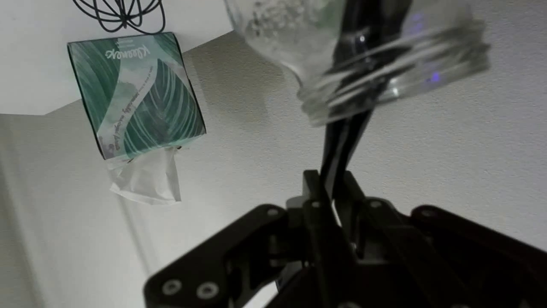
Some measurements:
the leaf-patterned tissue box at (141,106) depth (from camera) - 13.4 inches.
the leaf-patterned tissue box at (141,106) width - 4.4 inches.
